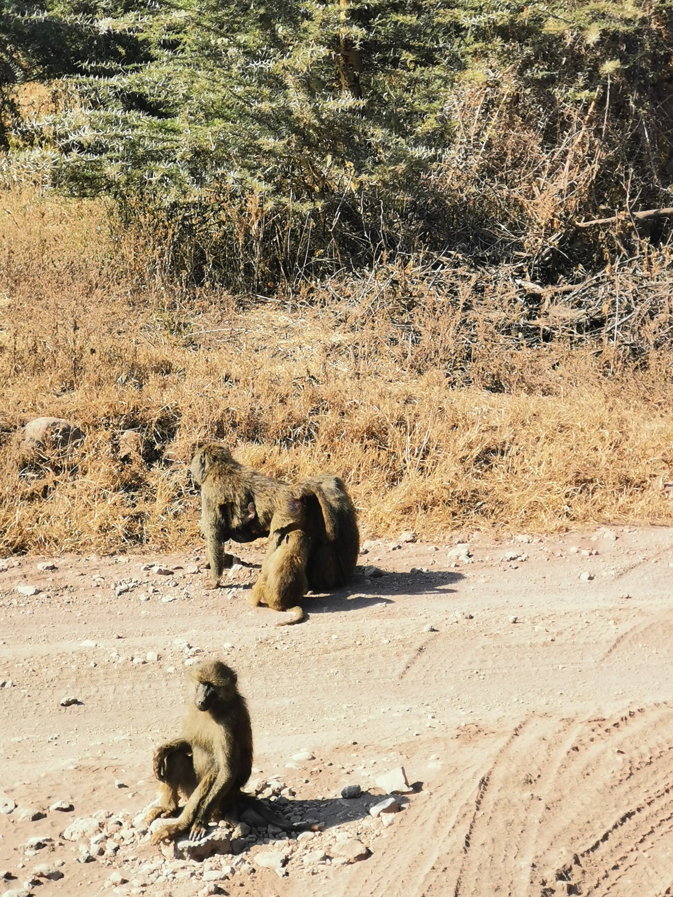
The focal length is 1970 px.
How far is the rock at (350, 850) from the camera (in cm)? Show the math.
Edges: (331, 857), (367, 847)
Real size: about 15.7 cm
Apparent size = sqrt((367 - 331)^2 + (857 - 847)^2) = 37 px
Depth = focal length * real size / apparent size = 1970 * 15.7 / 37 = 835.9 cm
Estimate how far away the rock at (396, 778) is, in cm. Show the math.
Edges: (376, 785), (405, 773)
Real size: about 14.9 cm
Apparent size = sqrt((405 - 376)^2 + (785 - 773)^2) = 31 px
Depth = focal length * real size / apparent size = 1970 * 14.9 / 31 = 946.9 cm
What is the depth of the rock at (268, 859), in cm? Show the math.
Edges: (254, 856), (287, 862)
Real size: about 14.3 cm
Apparent size = sqrt((287 - 254)^2 + (862 - 856)^2) = 34 px
Depth = focal length * real size / apparent size = 1970 * 14.3 / 34 = 828.6 cm
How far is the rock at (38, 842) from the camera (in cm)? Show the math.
Edges: (25, 842), (52, 842)
Real size: about 11.8 cm
Apparent size = 52 - 25 = 27 px
Depth = focal length * real size / apparent size = 1970 * 11.8 / 27 = 861.0 cm
